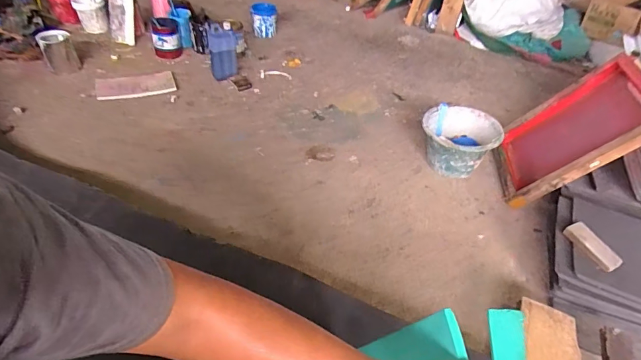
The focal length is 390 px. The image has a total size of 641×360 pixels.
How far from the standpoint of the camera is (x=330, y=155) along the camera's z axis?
1321mm

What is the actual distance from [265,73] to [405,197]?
0.81 meters

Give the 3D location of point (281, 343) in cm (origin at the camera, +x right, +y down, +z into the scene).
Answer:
(-4.1, 17.6, 41.3)

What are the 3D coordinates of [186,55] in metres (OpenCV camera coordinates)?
(-0.531, -0.491, 1.634)

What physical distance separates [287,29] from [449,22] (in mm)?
806

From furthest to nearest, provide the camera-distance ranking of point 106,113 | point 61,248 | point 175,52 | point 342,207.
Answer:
point 175,52 → point 106,113 → point 342,207 → point 61,248

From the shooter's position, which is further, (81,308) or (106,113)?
(106,113)

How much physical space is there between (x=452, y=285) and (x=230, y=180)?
695 mm

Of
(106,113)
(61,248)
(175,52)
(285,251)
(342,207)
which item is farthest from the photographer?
(175,52)

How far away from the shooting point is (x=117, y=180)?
3.751 feet

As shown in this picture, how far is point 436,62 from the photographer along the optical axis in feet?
5.90

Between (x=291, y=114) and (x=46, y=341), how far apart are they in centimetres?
123.3

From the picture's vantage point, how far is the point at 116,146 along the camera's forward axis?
1256 mm

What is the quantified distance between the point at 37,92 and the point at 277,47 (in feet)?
2.94

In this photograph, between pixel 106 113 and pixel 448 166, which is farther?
pixel 106 113

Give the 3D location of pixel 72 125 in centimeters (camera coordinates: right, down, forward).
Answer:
(-76.5, -16.5, 127.2)

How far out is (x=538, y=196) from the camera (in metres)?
1.11

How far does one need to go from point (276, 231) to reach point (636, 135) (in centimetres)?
94.2

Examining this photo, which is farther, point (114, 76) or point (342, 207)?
point (114, 76)

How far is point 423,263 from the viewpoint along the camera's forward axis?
1.01 meters

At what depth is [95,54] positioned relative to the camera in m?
1.59

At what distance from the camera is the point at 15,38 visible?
1.47 meters

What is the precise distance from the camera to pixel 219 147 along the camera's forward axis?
1309mm
